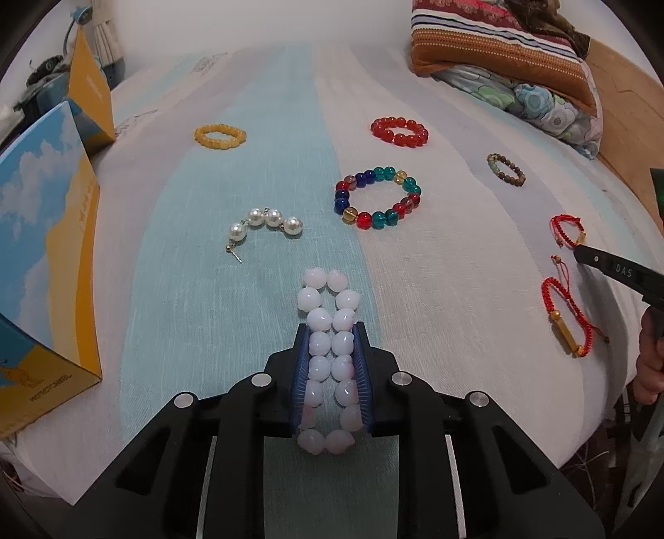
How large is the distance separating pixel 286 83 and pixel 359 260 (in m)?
0.46

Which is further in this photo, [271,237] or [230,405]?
[271,237]

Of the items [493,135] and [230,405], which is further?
[493,135]

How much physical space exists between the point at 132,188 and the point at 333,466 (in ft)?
0.88

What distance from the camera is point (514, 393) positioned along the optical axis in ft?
0.34

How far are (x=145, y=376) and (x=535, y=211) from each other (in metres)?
0.35

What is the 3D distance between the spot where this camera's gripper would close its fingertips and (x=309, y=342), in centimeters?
2.0

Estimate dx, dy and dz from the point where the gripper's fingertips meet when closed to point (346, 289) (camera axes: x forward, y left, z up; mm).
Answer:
(4, -9, 26)

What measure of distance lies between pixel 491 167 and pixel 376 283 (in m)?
0.23

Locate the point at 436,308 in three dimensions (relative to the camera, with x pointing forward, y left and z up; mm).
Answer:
(132, -59, -19)

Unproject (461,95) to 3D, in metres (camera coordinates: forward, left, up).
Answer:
(0.524, -0.372, 0.506)

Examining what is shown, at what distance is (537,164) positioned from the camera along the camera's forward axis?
0.935 feet

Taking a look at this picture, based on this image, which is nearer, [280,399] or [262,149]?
[280,399]

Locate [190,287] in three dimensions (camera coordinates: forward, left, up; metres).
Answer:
(0.128, 0.079, -0.008)

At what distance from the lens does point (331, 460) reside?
88 mm

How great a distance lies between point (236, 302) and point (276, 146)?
0.16 meters

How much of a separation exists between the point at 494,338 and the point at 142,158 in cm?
36.9

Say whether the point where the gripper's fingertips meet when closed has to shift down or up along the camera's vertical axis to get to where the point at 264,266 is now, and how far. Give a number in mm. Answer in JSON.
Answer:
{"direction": "up", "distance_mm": 39}

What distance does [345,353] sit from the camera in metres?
0.11

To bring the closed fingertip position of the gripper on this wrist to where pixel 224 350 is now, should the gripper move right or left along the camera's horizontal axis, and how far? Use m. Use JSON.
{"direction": "left", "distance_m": 0.051}

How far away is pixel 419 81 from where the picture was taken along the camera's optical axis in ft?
1.76

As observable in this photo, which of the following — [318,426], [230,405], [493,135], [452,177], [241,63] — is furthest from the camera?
[241,63]

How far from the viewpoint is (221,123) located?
0.25 meters

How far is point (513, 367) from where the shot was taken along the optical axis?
0.368 feet

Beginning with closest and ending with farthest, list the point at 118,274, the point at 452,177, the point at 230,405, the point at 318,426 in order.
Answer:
the point at 230,405, the point at 318,426, the point at 118,274, the point at 452,177

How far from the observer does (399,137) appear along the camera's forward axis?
0.762 ft

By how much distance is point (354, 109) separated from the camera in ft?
0.99
